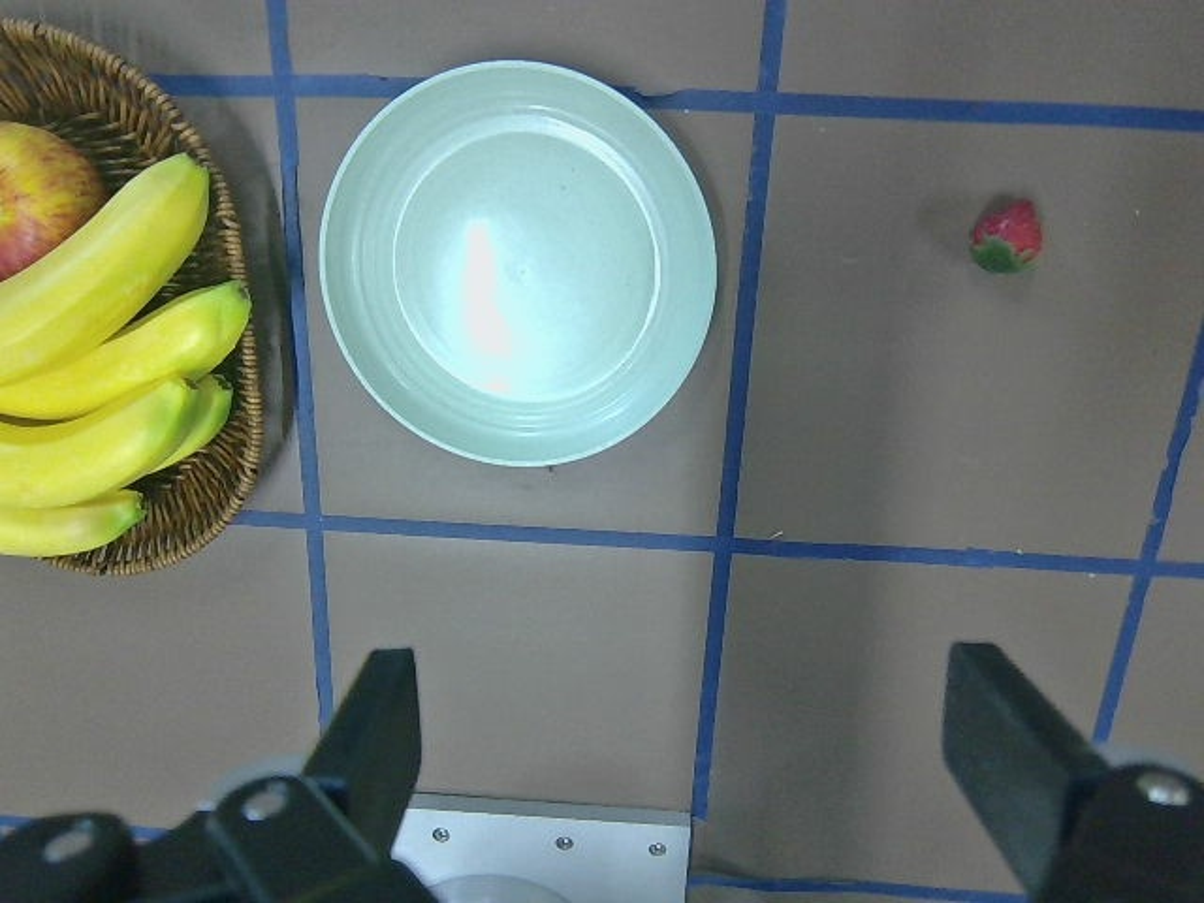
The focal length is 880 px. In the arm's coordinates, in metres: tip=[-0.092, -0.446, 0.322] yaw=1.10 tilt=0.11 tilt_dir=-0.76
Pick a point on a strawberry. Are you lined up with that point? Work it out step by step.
Strawberry: at (1005, 243)
Where the gripper would land: (669, 344)
Error right in the picture ≈ 0.158 m
Error up in the picture ≈ 0.048 m
Picture right, in the arm's axes = (cos(yaw), sin(yaw)) = (cos(1.10), sin(1.10)) = (0.454, 0.891)
Picture up, in the arm's axes = (-sin(yaw), cos(yaw)) = (-0.891, 0.454)
Move = error right · picture right + error up · picture up = 0.158 · (0.454, 0.891) + 0.048 · (-0.891, 0.454) = (0.029, 0.163) m
New position = tip + move = (-0.092, -0.446) + (0.029, 0.163) = (-0.063, -0.283) m
Length of the move = √(0.029² + 0.163²) = 0.166 m
Lined up (within 0.02 m)? 0.166 ≥ 0.02, so no
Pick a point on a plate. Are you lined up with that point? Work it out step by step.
Plate: at (516, 253)
Where the gripper would land: (669, 344)
Error right in the picture ≈ -0.078 m
Error up in the picture ≈ 0.046 m
Picture right, in the arm's axes = (cos(yaw), sin(yaw)) = (cos(1.10), sin(1.10)) = (0.454, 0.891)
Picture up, in the arm's axes = (-sin(yaw), cos(yaw)) = (-0.891, 0.454)
Move = error right · picture right + error up · picture up = -0.078 · (0.454, 0.891) + 0.046 · (-0.891, 0.454) = (-0.076, -0.049) m
New position = tip + move = (-0.092, -0.446) + (-0.076, -0.049) = (-0.168, -0.495) m
Length of the move = √((-0.076)² + (-0.049)²) = 0.090 m
Lined up (within 0.02 m)? 0.090 ≥ 0.02, so no
